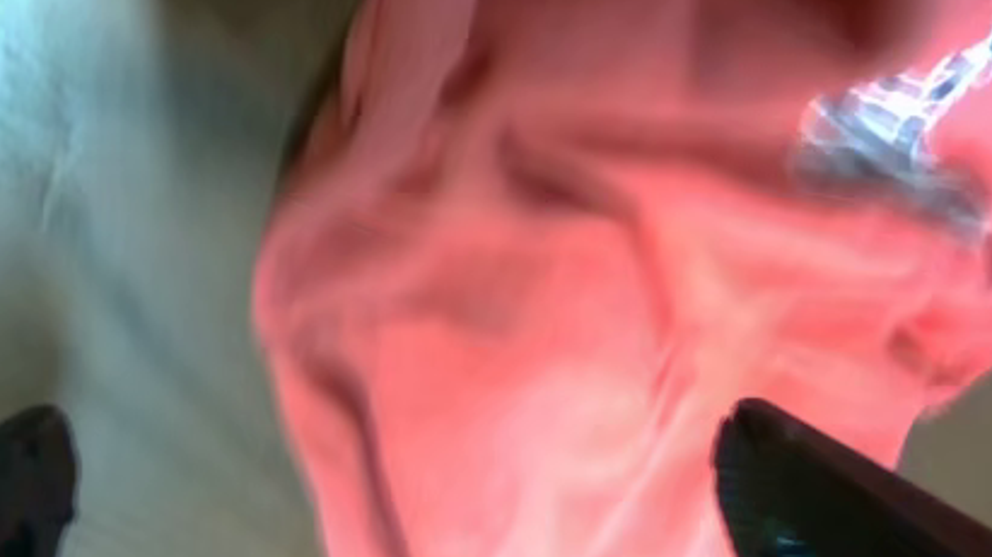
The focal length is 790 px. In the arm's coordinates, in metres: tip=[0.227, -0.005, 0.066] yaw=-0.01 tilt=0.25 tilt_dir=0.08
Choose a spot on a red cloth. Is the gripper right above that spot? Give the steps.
Red cloth: at (561, 271)
Spot straight below the gripper: (300, 173)
Gap right in the picture ≈ 0.061 m
Gap up in the picture ≈ -0.031 m
Picture right, in the arm's axes = (cos(yaw), sin(yaw)) = (cos(-0.01), sin(-0.01)) = (1.000, -0.010)
Picture up, in the arm's axes = (-sin(yaw), cos(yaw)) = (0.010, 1.000)
Move = gap right * picture right + gap up * picture up = 0.061 * (1.000, -0.010) + (-0.031) * (0.010, 1.000) = (0.061, -0.032) m
Goal = tip + move = (0.227, -0.005) + (0.061, -0.032) = (0.288, -0.037) m
Distance to move = sqrt(0.061^2 + (-0.032)^2) = 0.069 m
Lined up (within 0.02 m)? 0.069 >= 0.02, so no
